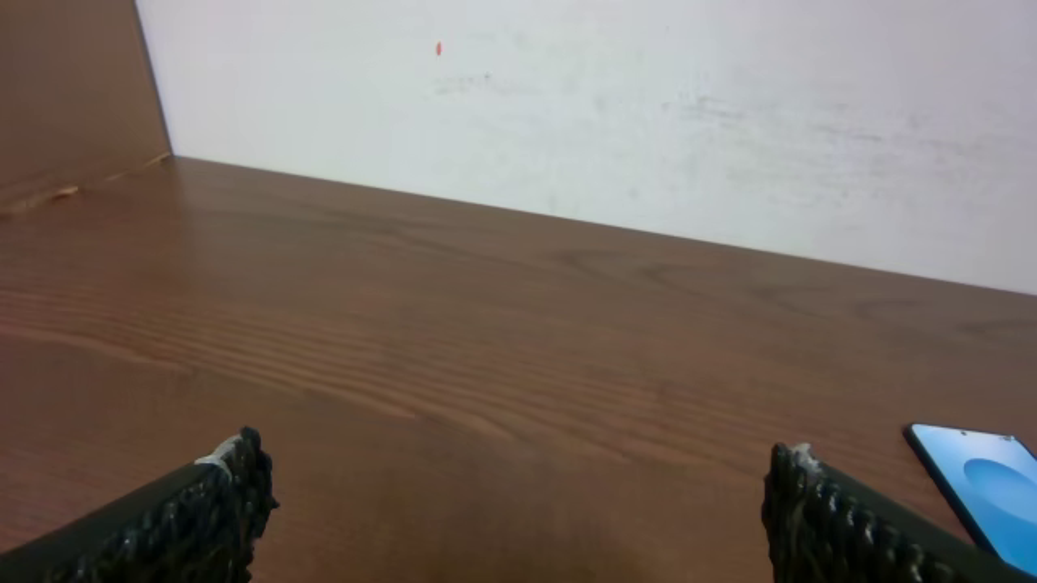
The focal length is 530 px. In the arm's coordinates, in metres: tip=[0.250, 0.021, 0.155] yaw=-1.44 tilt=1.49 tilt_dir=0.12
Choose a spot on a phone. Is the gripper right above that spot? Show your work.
Phone: at (981, 467)
Going straight down, the gripper lands: below the image
Error right in the image ≈ 0.307 m
Error up in the image ≈ 0.162 m
Image right, in the arm's axes = (cos(yaw), sin(yaw)) = (cos(-1.44), sin(-1.44)) = (0.130, -0.991)
Image up, in the arm's axes = (-sin(yaw), cos(yaw)) = (0.991, 0.130)
Move = error right × image right + error up × image up = 0.307 × (0.130, -0.991) + 0.162 × (0.991, 0.130) = (0.200, -0.283) m
New position = tip + move = (0.250, 0.021) + (0.200, -0.283) = (0.450, -0.262) m
Length of the move = √(0.200² + (-0.283)²) = 0.347 m
Lined up (within 0.02 m)? 0.347 ≥ 0.02, so no
